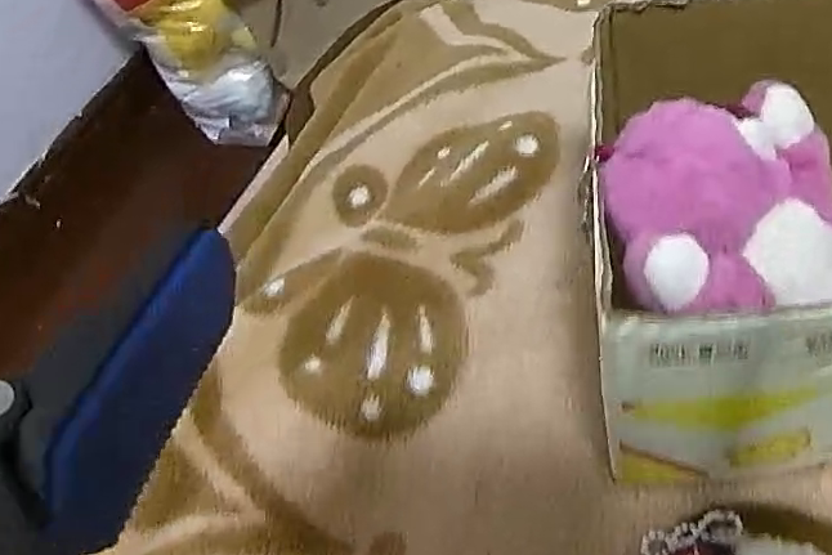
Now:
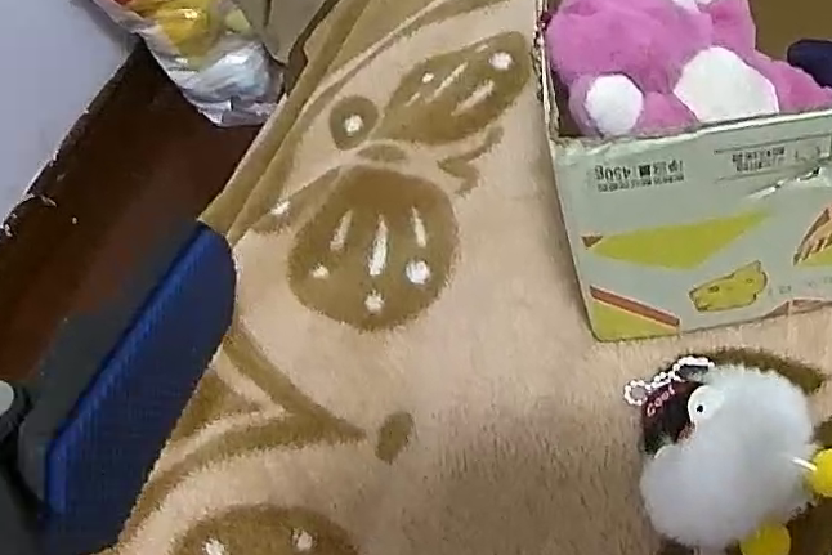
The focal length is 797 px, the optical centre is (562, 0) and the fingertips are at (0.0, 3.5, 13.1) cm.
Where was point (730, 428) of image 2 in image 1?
out of view
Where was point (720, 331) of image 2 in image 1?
[749, 484]
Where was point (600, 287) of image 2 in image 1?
[630, 443]
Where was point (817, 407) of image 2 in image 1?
out of view
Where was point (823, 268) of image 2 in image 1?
out of view
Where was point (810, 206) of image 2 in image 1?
out of view
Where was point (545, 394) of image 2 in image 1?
[553, 532]
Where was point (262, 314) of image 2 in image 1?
[245, 405]
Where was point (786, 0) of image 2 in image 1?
out of view
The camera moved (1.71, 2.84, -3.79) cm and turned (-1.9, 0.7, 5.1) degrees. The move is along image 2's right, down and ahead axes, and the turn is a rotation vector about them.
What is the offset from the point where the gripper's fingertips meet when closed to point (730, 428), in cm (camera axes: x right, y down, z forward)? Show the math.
Same point in image 1: out of view, so can't triangulate
Estimated depth ≈ 21.5 cm
Right of the camera ≈ 5.2 cm
Down from the camera ≈ 13.1 cm
Offset = (right, down, depth) − fingertips = (5.2, 13.1, 21.5) − (0.0, 3.5, 13.1) = (5.2, 9.6, 8.4) cm
Would closing now pinch that exact spot? no
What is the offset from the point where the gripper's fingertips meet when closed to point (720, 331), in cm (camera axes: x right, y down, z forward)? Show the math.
Same point in image 1: (749, 484)
Lens distortion: too large to triangulate
Estimated depth ≈ 28.0 cm
Right of the camera ≈ 6.0 cm
Down from the camera ≈ 12.6 cm
Offset = (right, down, depth) − fingertips = (6.0, 12.6, 28.0) − (0.0, 3.5, 13.1) = (6.0, 9.1, 14.9) cm
Would closing now pinch that exact spot? no
